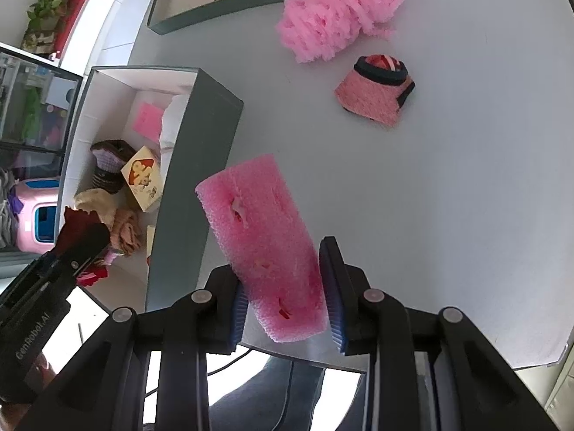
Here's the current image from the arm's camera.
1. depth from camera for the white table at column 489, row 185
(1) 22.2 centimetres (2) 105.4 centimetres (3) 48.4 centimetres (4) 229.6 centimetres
(1) 22.2 centimetres
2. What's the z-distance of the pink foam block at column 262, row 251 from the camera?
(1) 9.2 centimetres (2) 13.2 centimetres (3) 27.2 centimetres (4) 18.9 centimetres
(1) 9.2 centimetres
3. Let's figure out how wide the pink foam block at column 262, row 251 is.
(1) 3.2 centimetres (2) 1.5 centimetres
(1) 3.2 centimetres
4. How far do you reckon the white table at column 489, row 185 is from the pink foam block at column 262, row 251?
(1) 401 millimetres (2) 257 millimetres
(2) 257 millimetres
